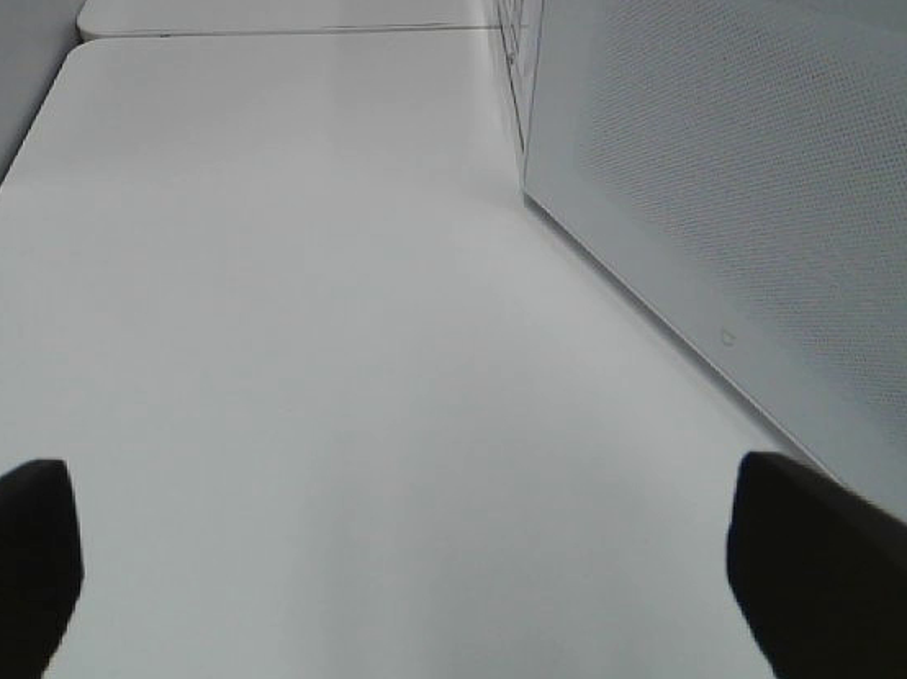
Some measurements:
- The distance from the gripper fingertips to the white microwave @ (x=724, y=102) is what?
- 0.271 meters
